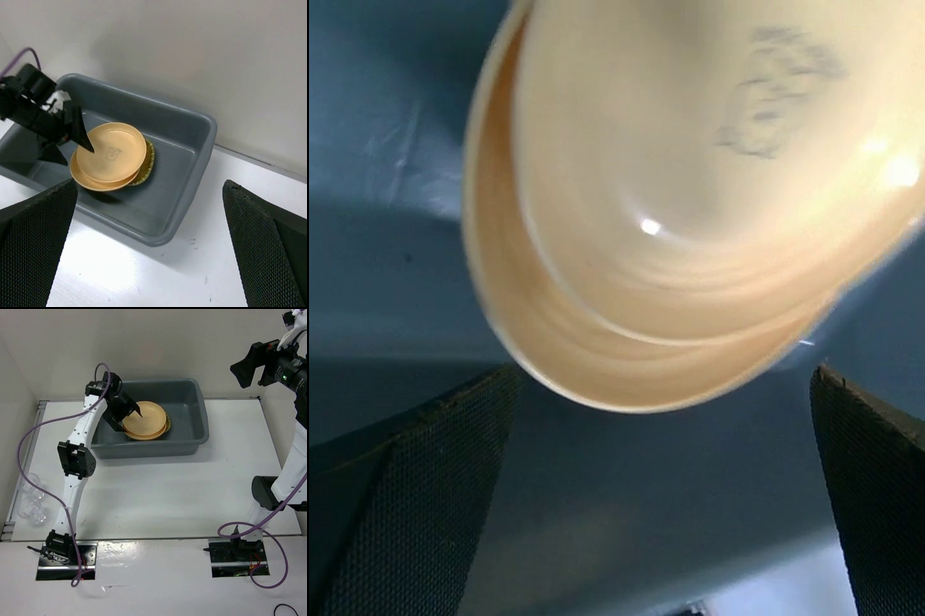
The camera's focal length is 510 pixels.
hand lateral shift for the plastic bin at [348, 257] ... 0.12 m to the left
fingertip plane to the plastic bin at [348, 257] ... 0.06 m
